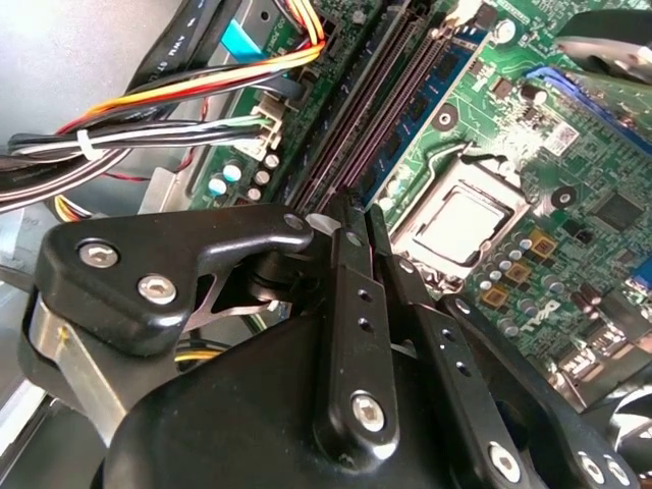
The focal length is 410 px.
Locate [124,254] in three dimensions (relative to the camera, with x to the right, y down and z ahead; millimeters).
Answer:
(-38, 2, 77)

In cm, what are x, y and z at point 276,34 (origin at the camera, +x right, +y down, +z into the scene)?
(-1.9, -8.2, 15.8)

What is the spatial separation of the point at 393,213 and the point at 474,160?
43 mm

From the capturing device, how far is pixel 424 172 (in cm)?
18.5

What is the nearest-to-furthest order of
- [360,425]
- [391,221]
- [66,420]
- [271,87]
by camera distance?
[360,425] → [271,87] → [391,221] → [66,420]

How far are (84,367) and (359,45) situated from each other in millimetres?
140

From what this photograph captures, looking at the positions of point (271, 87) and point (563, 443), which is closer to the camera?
point (563, 443)

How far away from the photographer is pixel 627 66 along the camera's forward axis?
4.48 inches

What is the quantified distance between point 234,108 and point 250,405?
0.136 meters

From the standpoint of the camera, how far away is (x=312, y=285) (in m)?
0.116

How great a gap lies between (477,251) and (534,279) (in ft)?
0.142

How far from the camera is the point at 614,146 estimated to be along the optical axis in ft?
0.594

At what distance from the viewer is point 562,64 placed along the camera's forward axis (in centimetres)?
16.2

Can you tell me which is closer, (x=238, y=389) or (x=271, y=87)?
(x=238, y=389)

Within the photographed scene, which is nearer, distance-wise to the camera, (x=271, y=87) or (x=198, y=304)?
(x=198, y=304)

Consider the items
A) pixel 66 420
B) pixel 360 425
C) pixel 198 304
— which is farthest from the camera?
pixel 66 420

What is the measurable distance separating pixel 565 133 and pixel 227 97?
15.0cm

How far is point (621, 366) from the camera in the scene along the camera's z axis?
0.751ft

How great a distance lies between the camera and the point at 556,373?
0.829ft

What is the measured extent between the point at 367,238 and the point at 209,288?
0.059 m

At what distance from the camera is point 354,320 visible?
8.7cm

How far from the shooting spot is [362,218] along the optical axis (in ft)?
0.496

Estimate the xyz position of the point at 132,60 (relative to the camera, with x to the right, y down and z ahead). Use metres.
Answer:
(-0.084, -0.079, 0.175)
